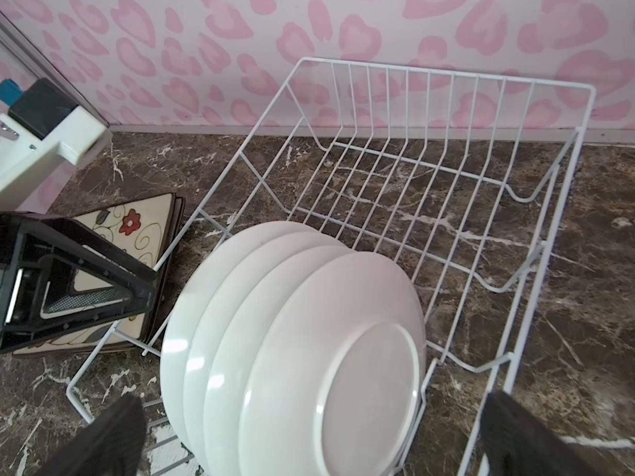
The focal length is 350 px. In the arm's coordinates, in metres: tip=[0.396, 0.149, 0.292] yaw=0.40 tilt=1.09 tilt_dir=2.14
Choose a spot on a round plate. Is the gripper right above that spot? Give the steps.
Round plate: pixel (331, 392)
Spot straight below the gripper: (396, 450)
Gap right in the picture ~ -0.026 m
Gap up in the picture ~ 0.025 m
Picture right, in the arm's axes = (cos(yaw), sin(yaw)) = (cos(0.40), sin(0.40)) = (0.921, 0.389)
Picture up, in the arm's axes = (-sin(yaw), cos(yaw)) = (-0.389, 0.921)
Move = gap right * picture right + gap up * picture up = -0.026 * (0.921, 0.389) + 0.025 * (-0.389, 0.921) = (-0.034, 0.013) m
Target = tip + move = (0.396, 0.149) + (-0.034, 0.013) = (0.362, 0.162) m
Distance to move = sqrt((-0.034)**2 + 0.013**2) = 0.036 m
Lined up (within 0.02 m)? 0.036 >= 0.02, so no
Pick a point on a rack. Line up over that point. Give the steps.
Rack: pixel (407, 158)
Spot straight below the gripper: (396, 450)
Gap right in the picture ~ 0.051 m
Gap up in the picture ~ 0.321 m
Picture right, in the arm's axes = (cos(yaw), sin(yaw)) = (cos(0.40), sin(0.40)) = (0.921, 0.389)
Picture up, in the arm's axes = (-sin(yaw), cos(yaw)) = (-0.389, 0.921)
Move = gap right * picture right + gap up * picture up = 0.051 * (0.921, 0.389) + 0.321 * (-0.389, 0.921) = (-0.078, 0.315) m
Target = tip + move = (0.396, 0.149) + (-0.078, 0.315) = (0.318, 0.464) m
Distance to move = sqrt((-0.078)**2 + 0.315**2) = 0.325 m
Lined up before the move (within 0.02 m)? 0.325 >= 0.02, so no
